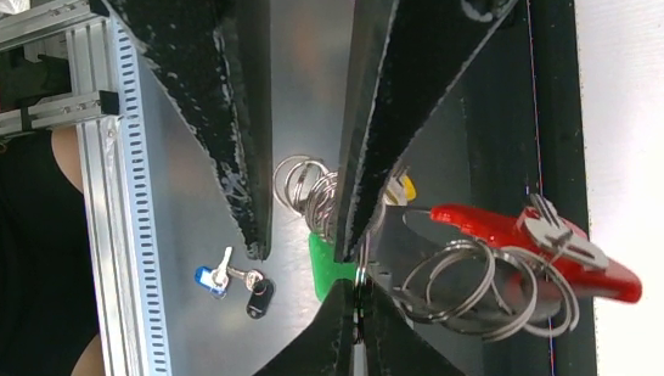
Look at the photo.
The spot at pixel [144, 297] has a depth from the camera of 27.1in.
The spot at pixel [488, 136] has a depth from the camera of 18.5in.
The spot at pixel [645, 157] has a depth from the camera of 16.2in.
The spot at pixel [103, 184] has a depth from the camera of 28.0in.
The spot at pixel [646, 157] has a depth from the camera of 16.2in.
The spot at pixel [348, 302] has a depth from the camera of 4.6in.
